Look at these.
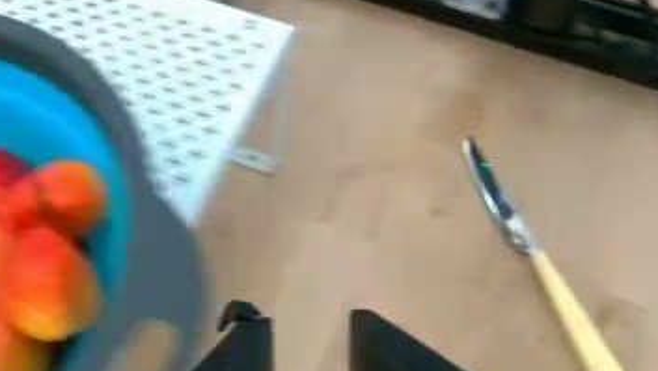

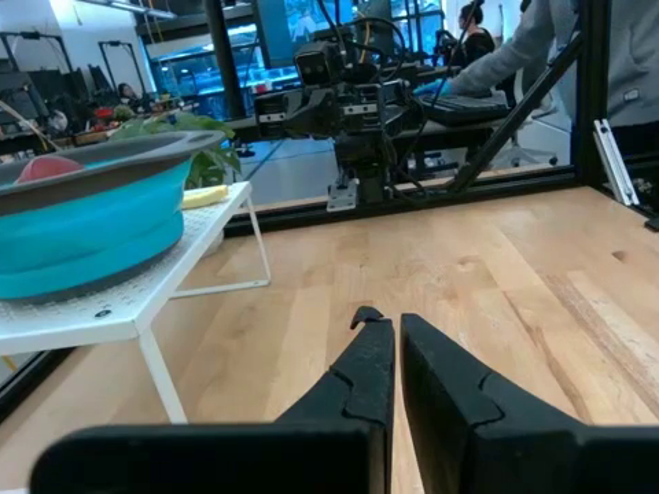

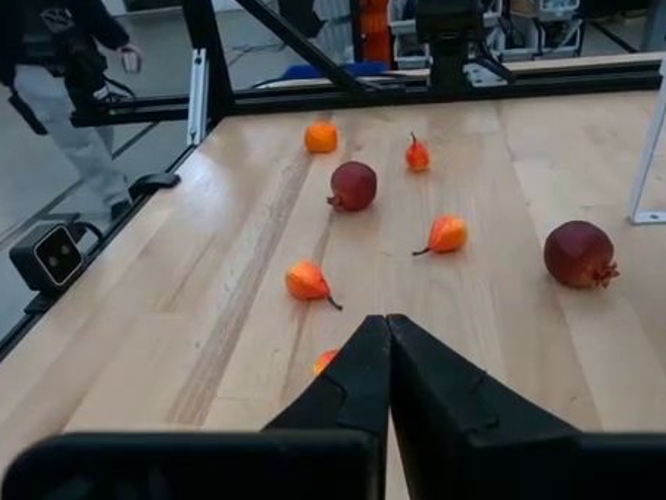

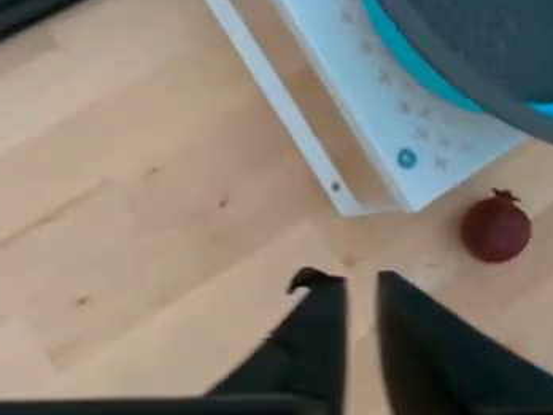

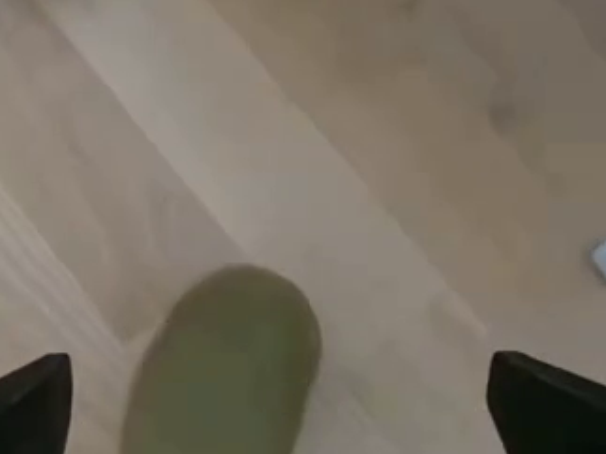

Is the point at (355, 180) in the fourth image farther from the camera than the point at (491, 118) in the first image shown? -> no
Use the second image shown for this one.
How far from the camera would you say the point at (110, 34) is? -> about 467.7 centimetres
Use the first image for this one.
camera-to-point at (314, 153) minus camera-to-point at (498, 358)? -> about 7.4 centimetres
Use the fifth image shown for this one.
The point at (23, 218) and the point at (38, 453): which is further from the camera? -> the point at (23, 218)
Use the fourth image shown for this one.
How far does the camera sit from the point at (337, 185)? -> about 36.9 centimetres
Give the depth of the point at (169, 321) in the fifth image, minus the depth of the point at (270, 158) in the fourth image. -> -17.7 centimetres
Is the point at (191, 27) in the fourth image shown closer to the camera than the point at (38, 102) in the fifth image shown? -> no
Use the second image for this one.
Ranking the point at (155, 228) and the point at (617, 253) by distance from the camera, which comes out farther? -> the point at (617, 253)
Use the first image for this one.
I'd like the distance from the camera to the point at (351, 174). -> about 46.9 centimetres
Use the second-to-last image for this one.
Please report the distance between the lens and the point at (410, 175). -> about 23.5 centimetres
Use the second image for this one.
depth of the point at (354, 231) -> about 72.0 centimetres
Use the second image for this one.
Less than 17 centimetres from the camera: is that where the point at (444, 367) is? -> yes
